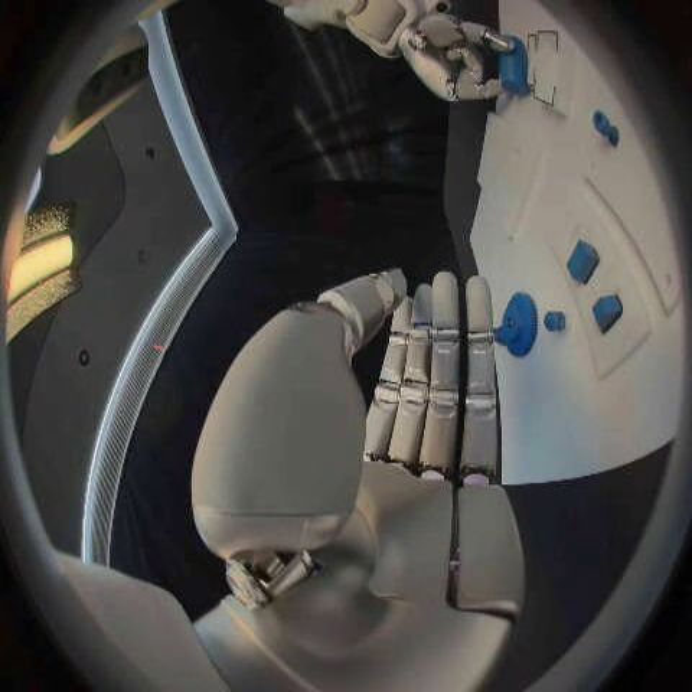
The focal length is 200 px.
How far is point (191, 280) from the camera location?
1.095 metres

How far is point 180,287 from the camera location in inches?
40.98
